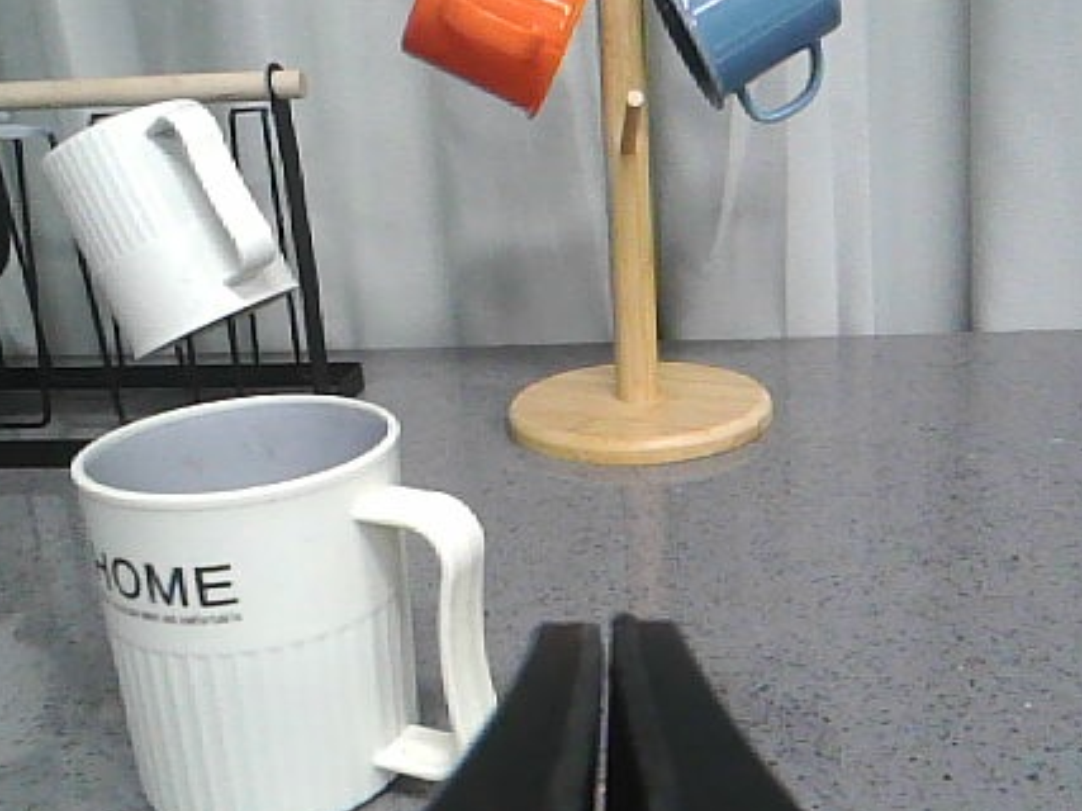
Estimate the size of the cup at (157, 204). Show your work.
Physical size ≈ 9.9 cm
Endpoints: (115, 114), (213, 323)
Size in pixels = √((213 − 115)² + (323 − 114)²) = 231 px
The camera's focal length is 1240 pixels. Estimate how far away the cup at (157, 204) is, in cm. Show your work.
Distance = focal length × physical size / size in pixels = 1240 × 9.9 / 231 = 53.1 cm
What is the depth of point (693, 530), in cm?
49.7
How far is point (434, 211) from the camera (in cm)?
78.6
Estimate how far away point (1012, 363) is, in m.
0.678
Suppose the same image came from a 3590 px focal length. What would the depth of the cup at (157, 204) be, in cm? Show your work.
Distance = focal length × physical size / size in pixels = 3590 × 9.9 / 231 = 153.9 cm
